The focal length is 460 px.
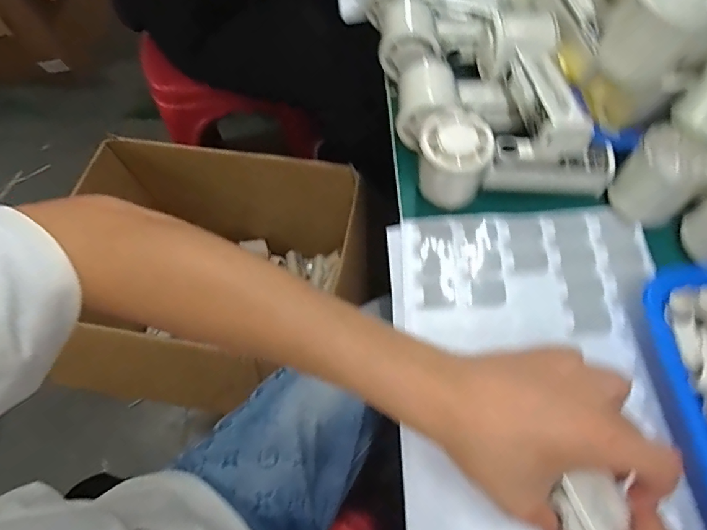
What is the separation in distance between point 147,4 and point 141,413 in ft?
2.764

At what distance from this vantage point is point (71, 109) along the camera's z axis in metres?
1.776

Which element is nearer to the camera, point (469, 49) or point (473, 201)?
point (473, 201)

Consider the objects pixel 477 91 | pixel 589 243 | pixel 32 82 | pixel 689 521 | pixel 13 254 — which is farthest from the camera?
pixel 32 82

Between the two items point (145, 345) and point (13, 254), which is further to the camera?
point (145, 345)

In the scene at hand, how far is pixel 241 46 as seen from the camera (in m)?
0.835

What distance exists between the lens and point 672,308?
1.000 feet

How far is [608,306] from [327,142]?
0.850 metres

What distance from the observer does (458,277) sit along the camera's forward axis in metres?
0.357

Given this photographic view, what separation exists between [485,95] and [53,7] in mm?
1597

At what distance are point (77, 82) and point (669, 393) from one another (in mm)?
1976

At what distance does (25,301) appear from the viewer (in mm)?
233

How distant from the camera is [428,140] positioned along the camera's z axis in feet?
1.153

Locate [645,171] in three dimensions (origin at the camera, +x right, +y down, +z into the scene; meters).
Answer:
(0.224, -0.071, 0.329)

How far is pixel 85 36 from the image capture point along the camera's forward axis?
1.573 metres

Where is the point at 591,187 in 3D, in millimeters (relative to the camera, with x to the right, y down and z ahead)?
(197, -64, 360)

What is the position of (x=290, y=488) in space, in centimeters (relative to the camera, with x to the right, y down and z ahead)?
(-6.2, 23.0, 47.9)

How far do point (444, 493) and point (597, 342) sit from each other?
0.152 metres

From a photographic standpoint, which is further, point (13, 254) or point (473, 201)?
point (473, 201)

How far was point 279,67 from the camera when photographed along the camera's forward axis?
887 millimetres

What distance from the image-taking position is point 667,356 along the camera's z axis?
29.6 cm

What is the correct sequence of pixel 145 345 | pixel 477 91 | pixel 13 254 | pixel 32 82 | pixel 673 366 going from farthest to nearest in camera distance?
pixel 32 82, pixel 145 345, pixel 477 91, pixel 673 366, pixel 13 254

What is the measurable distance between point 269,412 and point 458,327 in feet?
0.875
